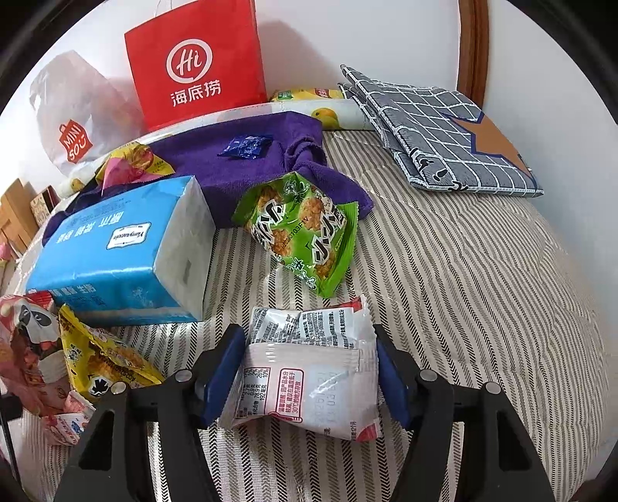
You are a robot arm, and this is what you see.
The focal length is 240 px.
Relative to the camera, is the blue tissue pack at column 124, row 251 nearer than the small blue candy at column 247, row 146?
yes

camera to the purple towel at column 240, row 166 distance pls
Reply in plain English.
Estimated at 0.246 m.

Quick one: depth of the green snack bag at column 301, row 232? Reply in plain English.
Maybe 0.129 m.

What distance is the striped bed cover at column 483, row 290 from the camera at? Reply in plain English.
It's about 0.135 m away.

